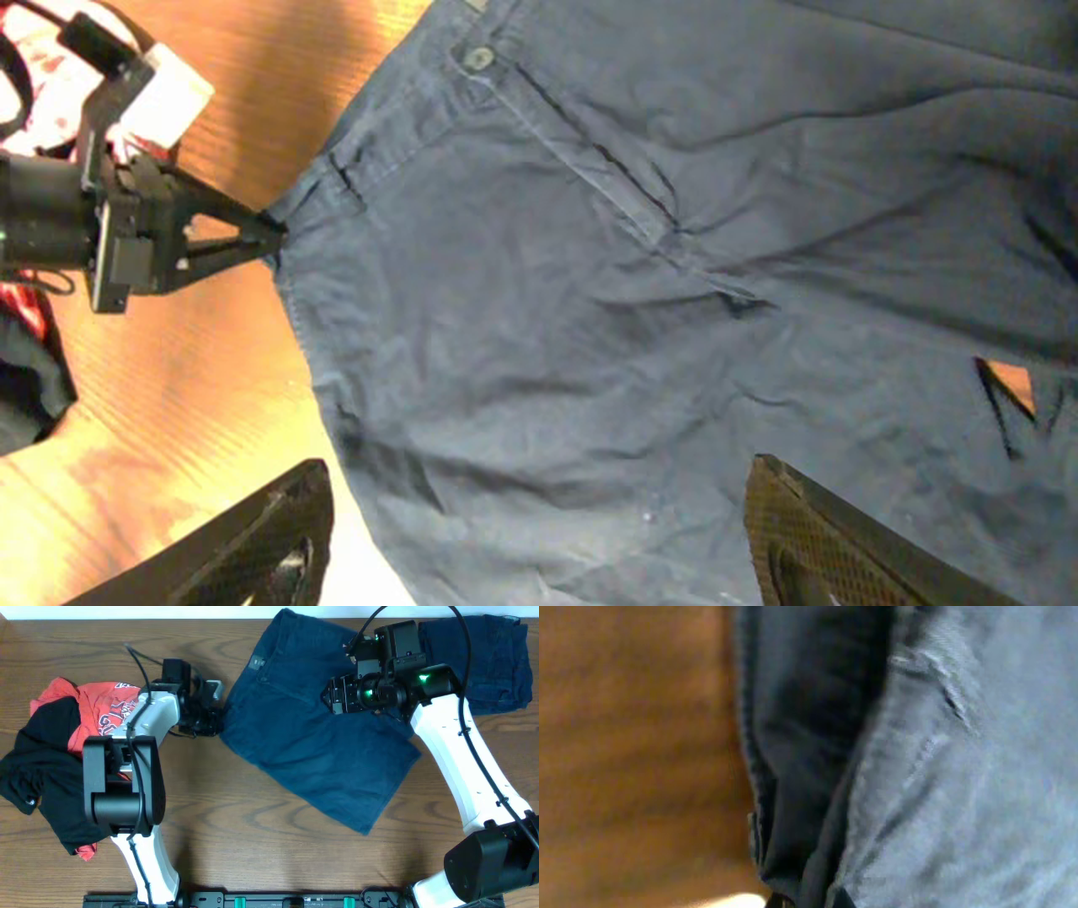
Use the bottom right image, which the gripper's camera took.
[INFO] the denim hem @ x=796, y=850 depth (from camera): 101 millimetres.
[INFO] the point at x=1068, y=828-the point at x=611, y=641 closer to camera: The point at x=611, y=641.
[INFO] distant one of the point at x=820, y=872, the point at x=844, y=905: The point at x=820, y=872.
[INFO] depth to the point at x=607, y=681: 84 millimetres.
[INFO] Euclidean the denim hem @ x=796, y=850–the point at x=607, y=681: 58 millimetres.
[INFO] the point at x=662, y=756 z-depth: 90 millimetres.
